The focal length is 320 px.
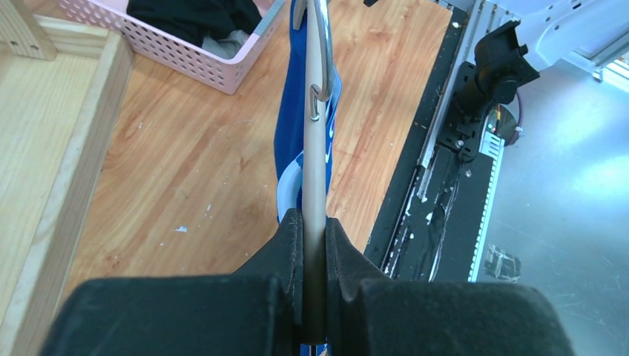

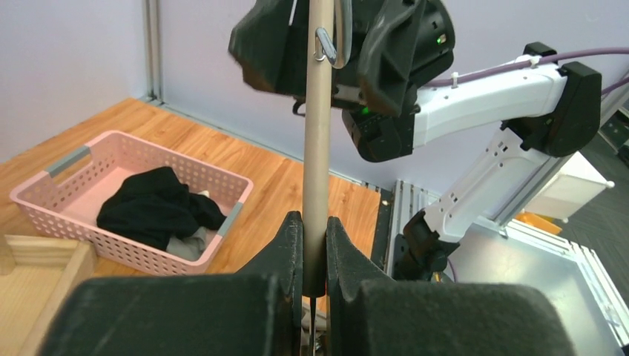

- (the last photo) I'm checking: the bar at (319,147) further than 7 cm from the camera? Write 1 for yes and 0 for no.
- 1
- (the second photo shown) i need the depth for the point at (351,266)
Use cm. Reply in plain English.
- It's about 8.6 cm away.
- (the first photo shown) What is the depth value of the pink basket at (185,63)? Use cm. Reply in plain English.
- Roughly 44.3 cm from the viewpoint.
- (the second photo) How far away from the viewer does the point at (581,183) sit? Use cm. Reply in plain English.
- 161.2 cm.
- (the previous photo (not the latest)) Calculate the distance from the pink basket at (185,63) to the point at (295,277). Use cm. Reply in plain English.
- About 45.0 cm, straight-line.
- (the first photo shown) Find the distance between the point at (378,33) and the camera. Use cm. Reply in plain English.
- About 59.1 cm from the camera.
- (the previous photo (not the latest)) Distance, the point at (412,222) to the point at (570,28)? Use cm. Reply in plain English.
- Roughly 31.0 cm in a straight line.
